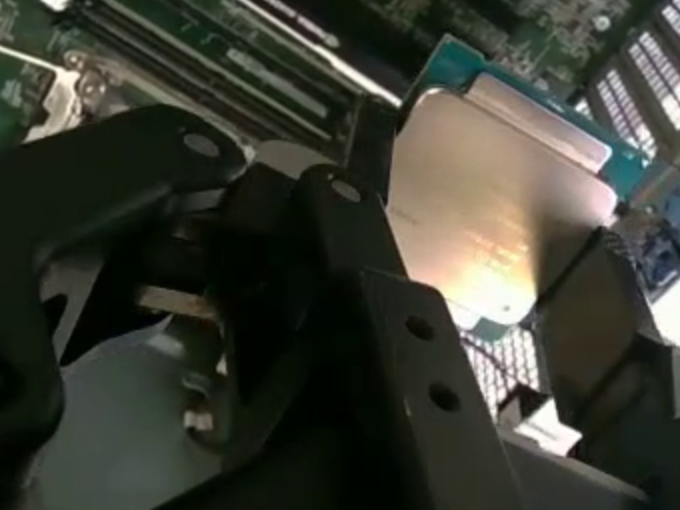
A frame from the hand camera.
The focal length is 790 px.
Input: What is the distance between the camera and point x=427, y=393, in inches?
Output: 3.0 inches
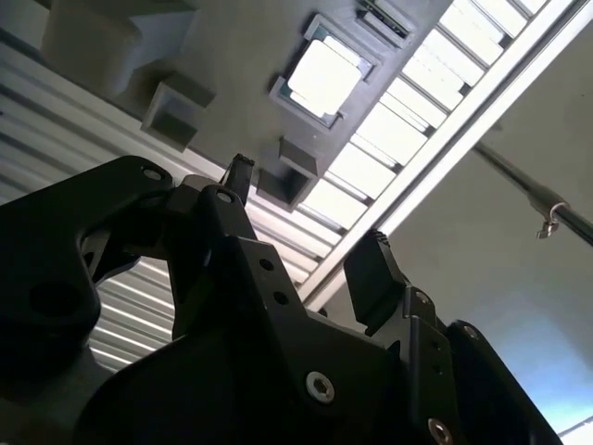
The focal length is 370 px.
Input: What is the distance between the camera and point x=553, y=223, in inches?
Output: 17.7 inches
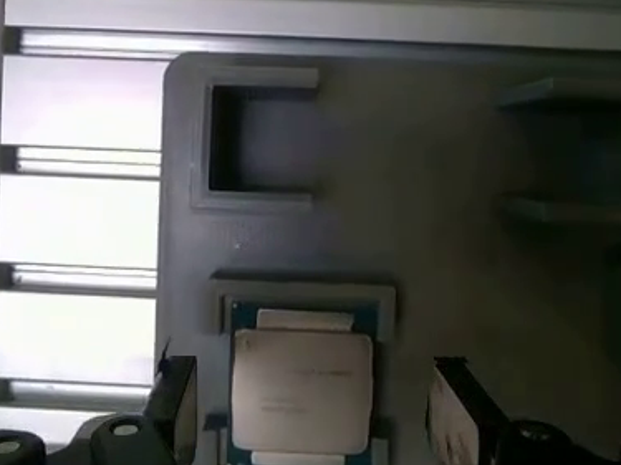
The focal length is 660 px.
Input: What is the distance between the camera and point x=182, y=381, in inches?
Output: 5.4 inches
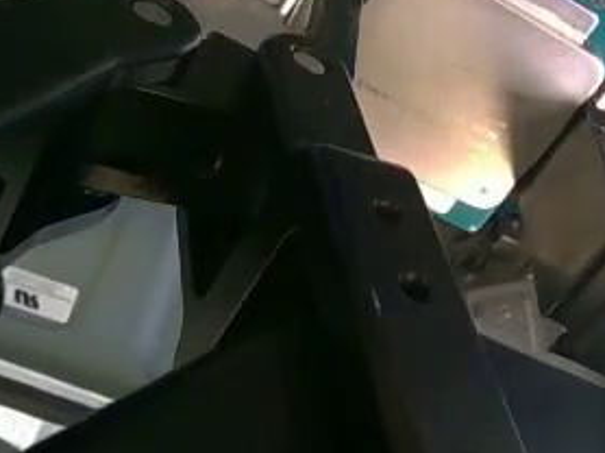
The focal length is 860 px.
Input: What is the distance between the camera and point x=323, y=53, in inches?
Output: 4.5 inches
